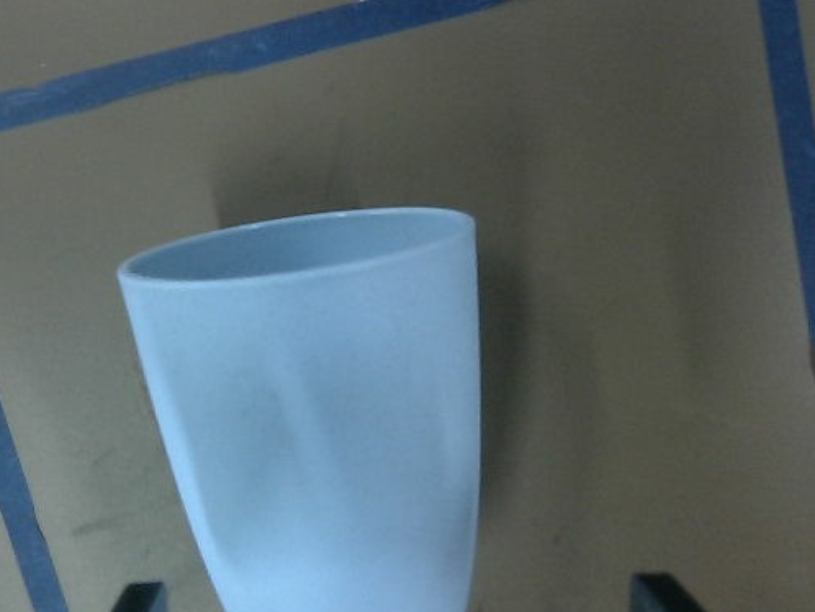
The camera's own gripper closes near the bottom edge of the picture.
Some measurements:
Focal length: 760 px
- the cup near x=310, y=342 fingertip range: 61 millimetres
